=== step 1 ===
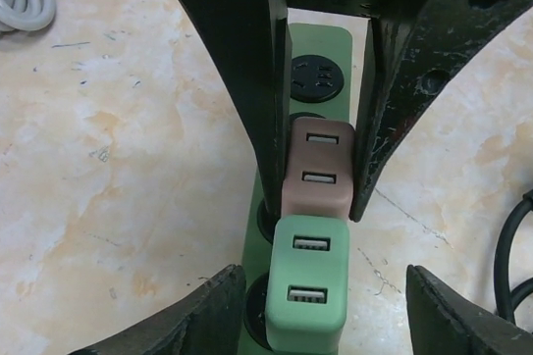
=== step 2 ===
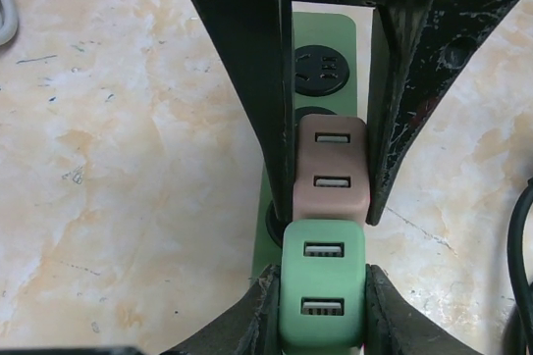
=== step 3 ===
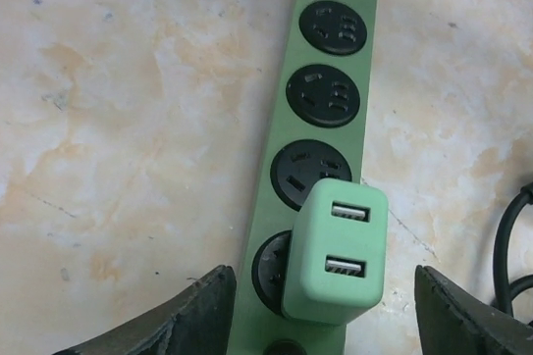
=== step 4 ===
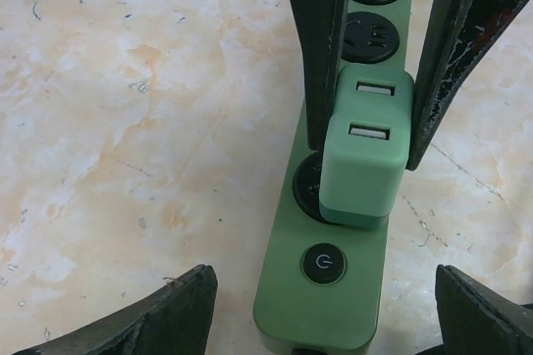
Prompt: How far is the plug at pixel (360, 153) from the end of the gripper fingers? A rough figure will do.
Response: 47 millimetres.

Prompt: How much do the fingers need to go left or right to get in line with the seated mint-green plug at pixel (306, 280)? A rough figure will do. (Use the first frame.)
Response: 5 millimetres left.

